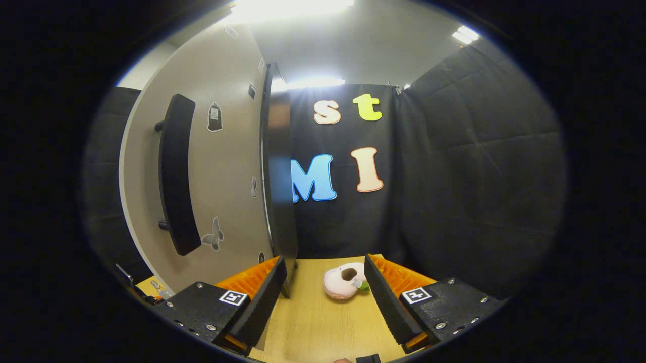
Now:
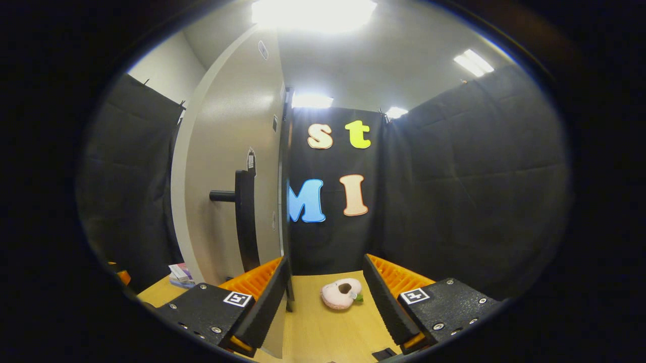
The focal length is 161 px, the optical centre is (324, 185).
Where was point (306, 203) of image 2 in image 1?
[316, 180]
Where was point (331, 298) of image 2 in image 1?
[331, 286]
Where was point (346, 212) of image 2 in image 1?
[359, 187]
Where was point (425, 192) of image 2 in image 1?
[444, 162]
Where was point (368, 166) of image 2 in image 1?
[381, 138]
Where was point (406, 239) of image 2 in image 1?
[426, 218]
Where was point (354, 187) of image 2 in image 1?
[367, 160]
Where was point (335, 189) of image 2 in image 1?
[347, 163]
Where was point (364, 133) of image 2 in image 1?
[374, 105]
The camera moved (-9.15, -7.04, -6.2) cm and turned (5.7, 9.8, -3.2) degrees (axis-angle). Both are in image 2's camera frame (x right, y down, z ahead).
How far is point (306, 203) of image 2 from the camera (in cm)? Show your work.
Match in image 1: (316, 180)
Lens distortion: small
Corrected for the turn = (316, 180) rotated by (-5.7, -9.8, 3.2) degrees = (288, 195)
Disparity in x = 288 - 306 = -18 px
Pixels from centre = 288 - 324 = -36 px
Depth = (focal length · move right - pixels from centre · move ahead) / disparity = (161 · (-9.15) - (-36) · (-6.2)) / (-18) = (-1473.15 - 223.2) / (-18) = -1696.35 / (-18) = 94.2 cm
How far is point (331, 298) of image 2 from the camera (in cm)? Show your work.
Match in image 1: (331, 286)
Lens distortion: too large to triangulate
Depth by eye ≈ 44.0 cm
